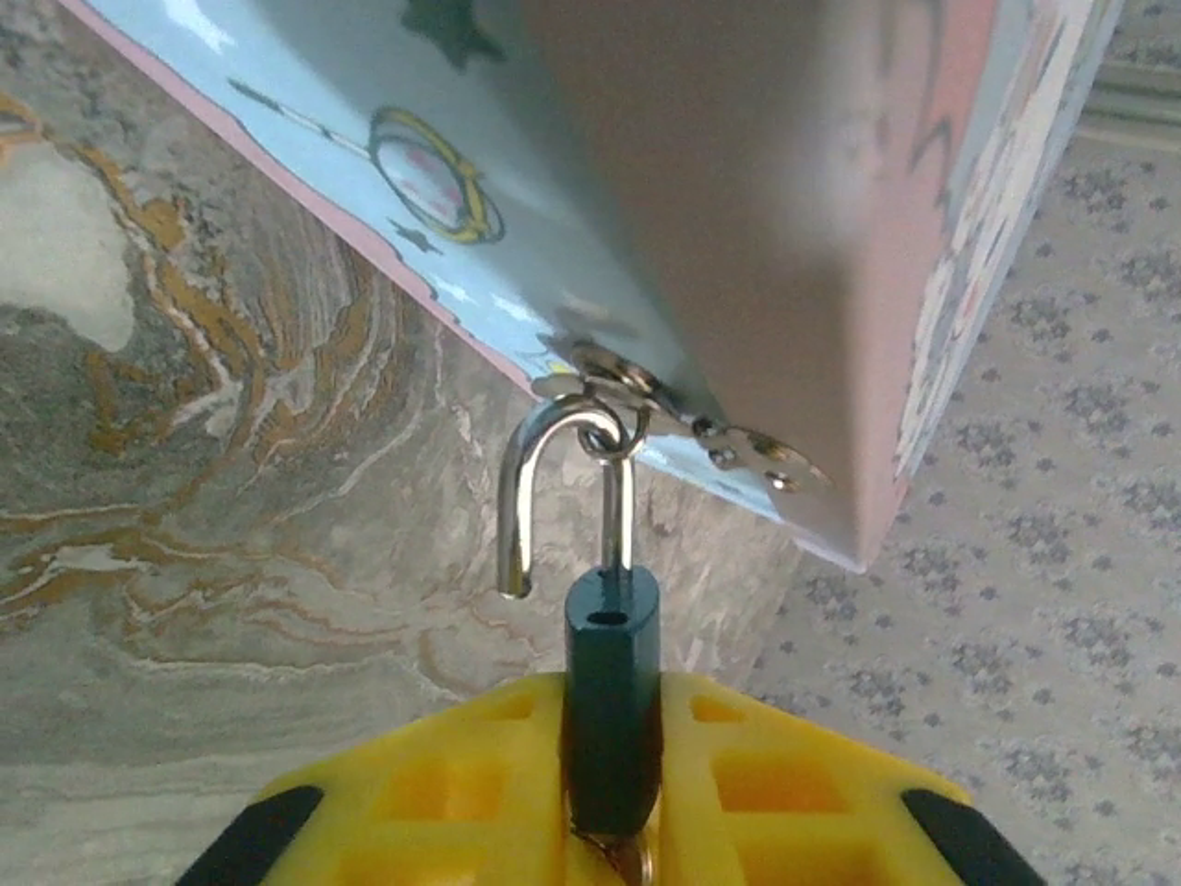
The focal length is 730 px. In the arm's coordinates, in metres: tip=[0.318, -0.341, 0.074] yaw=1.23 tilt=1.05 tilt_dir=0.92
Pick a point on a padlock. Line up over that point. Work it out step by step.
Padlock: pixel (611, 665)
Where the gripper would land: (306, 543)
Gap right in the image ≈ -0.004 m
Gap up in the image ≈ 0.019 m, ignoring height (the point only appears below the landing spot because of the viewpoint)
Image right, in the arm's axes = (cos(yaw), sin(yaw)) = (cos(1.23), sin(1.23)) = (0.334, 0.942)
Image up, in the arm's axes = (-sin(yaw), cos(yaw)) = (-0.942, 0.334)
Move = gap right × image right + gap up × image up = -0.004 × (0.334, 0.942) + 0.019 × (-0.942, 0.334) = (-0.019, 0.003) m
Target = tip + move = (0.318, -0.341) + (-0.019, 0.003) = (0.299, -0.338) m
Length of the move = √((-0.019)² + 0.003²) = 0.019 m
Lined up before moving (within 0.02 m)? 0.019 < 0.02, so yes
